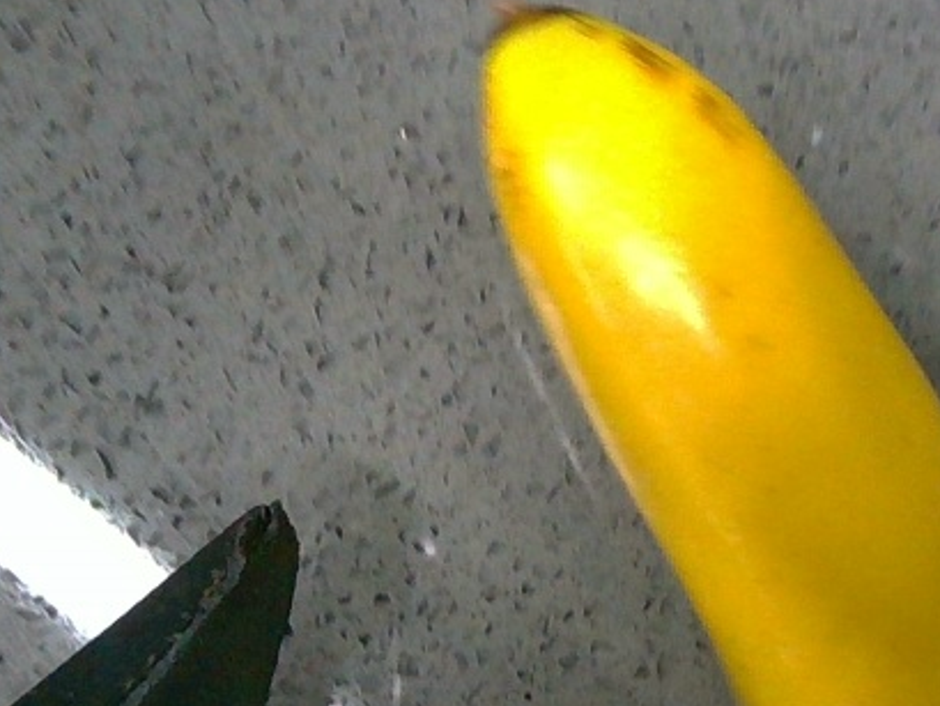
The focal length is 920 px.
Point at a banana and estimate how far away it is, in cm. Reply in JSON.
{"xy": [796, 465], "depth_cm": 8.9}
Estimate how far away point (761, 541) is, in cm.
9.0
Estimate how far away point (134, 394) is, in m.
0.125
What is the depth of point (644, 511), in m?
0.101
